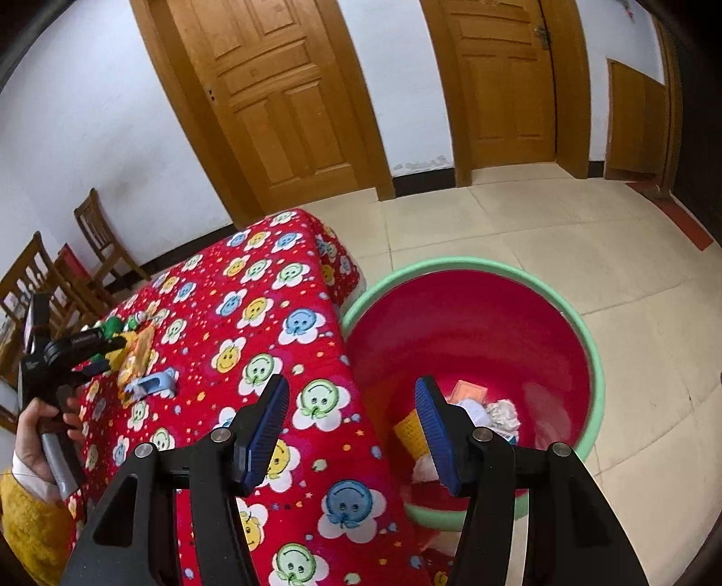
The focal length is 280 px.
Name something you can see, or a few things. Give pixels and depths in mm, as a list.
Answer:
- red basin (474, 316): 297 mm
- orange packet (469, 390): 369 mm

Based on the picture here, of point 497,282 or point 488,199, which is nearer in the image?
point 497,282

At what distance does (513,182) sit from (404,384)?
4.970ft

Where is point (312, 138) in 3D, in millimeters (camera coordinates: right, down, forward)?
(-243, -973, 1368)

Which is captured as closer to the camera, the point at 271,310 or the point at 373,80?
the point at 271,310

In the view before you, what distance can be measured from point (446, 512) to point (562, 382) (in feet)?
0.559

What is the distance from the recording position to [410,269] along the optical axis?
27.6cm

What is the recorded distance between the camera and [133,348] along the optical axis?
0.825ft

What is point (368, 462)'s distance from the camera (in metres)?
0.143

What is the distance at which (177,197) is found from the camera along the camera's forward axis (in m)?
1.383

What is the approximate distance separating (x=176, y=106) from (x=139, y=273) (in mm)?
1316

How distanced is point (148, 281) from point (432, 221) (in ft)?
6.840

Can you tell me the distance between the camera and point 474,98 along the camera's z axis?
1.147 metres

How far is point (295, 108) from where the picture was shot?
122.7cm

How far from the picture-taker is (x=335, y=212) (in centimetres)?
152.0

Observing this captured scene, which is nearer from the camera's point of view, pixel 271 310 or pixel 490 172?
pixel 271 310

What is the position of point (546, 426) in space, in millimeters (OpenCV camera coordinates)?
(217, 134, 241)

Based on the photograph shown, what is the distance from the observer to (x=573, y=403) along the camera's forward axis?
173mm
